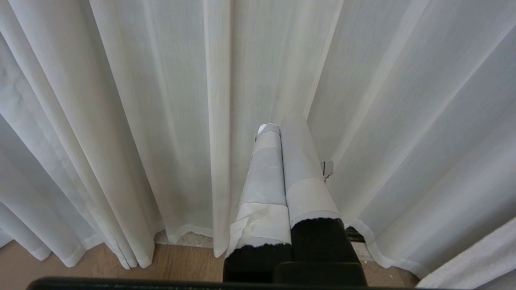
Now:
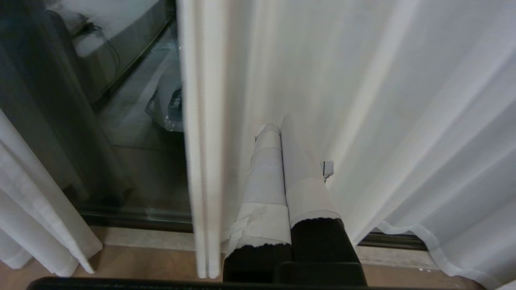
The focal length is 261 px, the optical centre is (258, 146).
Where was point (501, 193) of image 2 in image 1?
[416, 180]
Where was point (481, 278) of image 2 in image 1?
[415, 268]
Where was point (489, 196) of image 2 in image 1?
[408, 184]
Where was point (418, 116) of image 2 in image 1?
[281, 95]
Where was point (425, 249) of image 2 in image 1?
[363, 241]
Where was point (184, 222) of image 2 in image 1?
hidden
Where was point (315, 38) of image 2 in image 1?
[146, 13]
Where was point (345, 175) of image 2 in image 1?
[244, 161]
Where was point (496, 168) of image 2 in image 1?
[407, 155]
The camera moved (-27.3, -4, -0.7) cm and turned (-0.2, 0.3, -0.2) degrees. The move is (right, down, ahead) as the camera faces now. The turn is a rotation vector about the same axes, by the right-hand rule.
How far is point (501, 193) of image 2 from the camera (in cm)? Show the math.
Match in image 1: (416, 180)
Lens distortion: small
Corrected for the turn = (416, 180) rotated by (0.2, -0.3, 0.2) degrees = (414, 180)
Disparity in x = 414 − 501 = -87 px
Pixels from centre = 414 − 258 = 156 px
Depth = (focal length × move right − pixels from centre × move ahead) / disparity = (261 × (-27.3) − 156 × (-0.7)) / (-87) = (-7125.3 − (-109.2)) / (-87) = -7016.1 / (-87) = 80.6 cm
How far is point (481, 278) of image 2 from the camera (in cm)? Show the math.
Match in image 1: (415, 268)
Lens distortion: small
Corrected for the turn = (415, 268) rotated by (0.2, -0.3, 0.2) degrees = (412, 267)
Disparity in x = 412 − 481 = -69 px
Pixels from centre = 412 − 258 = 154 px
Depth = (focal length × move right − pixels from centre × move ahead) / disparity = (261 × (-27.3) − 154 × (-0.7)) / (-69) = (-7125.3 − (-107.8)) / (-69) = -7017.5 / (-69) = 101.7 cm
